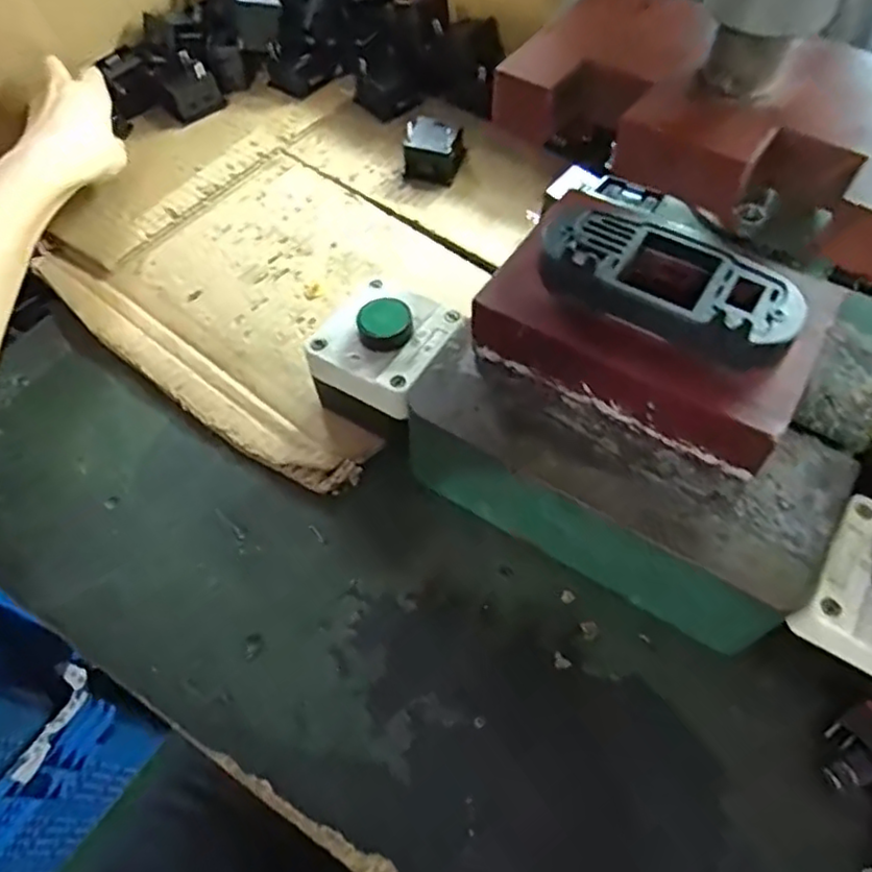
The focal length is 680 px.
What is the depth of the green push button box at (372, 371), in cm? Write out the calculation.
Endpoints: (408, 291), (338, 414)
True size ≈ 7.9 cm
Size in pixels = √((408 - 338)² + (414 - 291)²) = 142 px
Depth = focal length · true size / size in pixels = 680 · 7.9 / 142 = 37.8 cm
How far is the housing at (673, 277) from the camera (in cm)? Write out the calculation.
Endpoints: (544, 226), (797, 335)
True size ≈ 12.2 cm
Size in pixels = √((797 - 544)² + (335 - 226)²) = 275 px
Depth = focal length · true size / size in pixels = 680 · 12.2 / 275 = 30.2 cm
